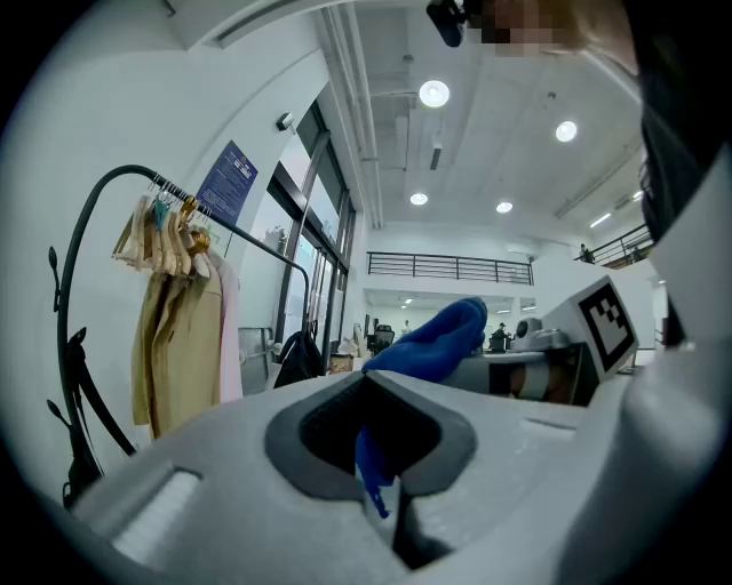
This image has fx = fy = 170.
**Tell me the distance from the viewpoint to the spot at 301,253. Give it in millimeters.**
The spot at 301,253 has a depth from the camera of 2332 mm.

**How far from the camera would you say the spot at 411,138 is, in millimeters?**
The spot at 411,138 is at a depth of 3014 mm.

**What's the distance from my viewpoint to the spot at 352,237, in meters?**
Along the camera's viewing axis, the spot at 352,237 is 4.805 m out.

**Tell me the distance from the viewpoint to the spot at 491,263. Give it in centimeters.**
The estimated depth of the spot at 491,263 from the camera is 513.6 cm.

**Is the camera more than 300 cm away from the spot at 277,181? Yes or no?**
No.

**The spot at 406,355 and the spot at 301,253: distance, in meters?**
The real-world distance between the spot at 406,355 and the spot at 301,253 is approximately 2.484 m.

